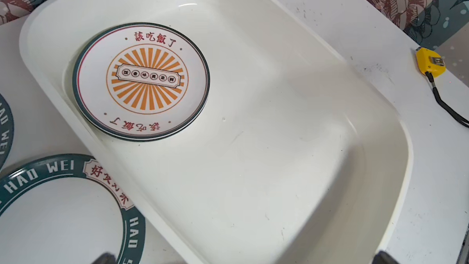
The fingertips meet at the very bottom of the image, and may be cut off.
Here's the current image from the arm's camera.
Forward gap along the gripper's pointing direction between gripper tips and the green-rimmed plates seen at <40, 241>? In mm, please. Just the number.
131

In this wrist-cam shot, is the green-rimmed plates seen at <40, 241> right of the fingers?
No

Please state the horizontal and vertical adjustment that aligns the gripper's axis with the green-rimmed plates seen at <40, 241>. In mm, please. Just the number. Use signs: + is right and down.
-216, 153

